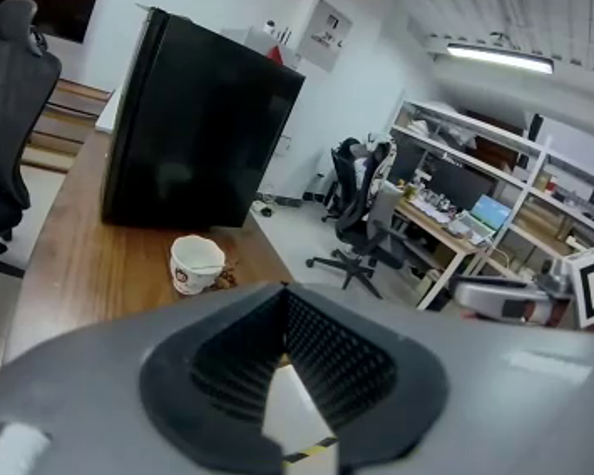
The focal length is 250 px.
Question: From the camera, how far is the spot at 126,25?
(1) 0.70 m (2) 1.17 m (3) 0.42 m (4) 0.26 m
Answer: 2

Question: What's the 3D distance the spot at 126,25 to the spot at 332,253?
(1) 2.61 m (2) 11.79 m (3) 5.55 m
Answer: 1

Question: Find the real distance, not the image one, between the spot at 462,163 and the spot at 74,86.
(1) 4.05 m (2) 7.61 m
Answer: 1

Question: What is the depth value of the spot at 74,86?
(1) 1.23 m (2) 2.52 m
Answer: 1

Question: For this image, is the spot at 276,293 less than 0.23 m away from the camera?
(1) Yes (2) No
Answer: 1

Question: From where this photo was taken, how far away is the spot at 203,57?
(1) 0.54 m (2) 0.38 m (3) 0.26 m (4) 0.18 m
Answer: 2

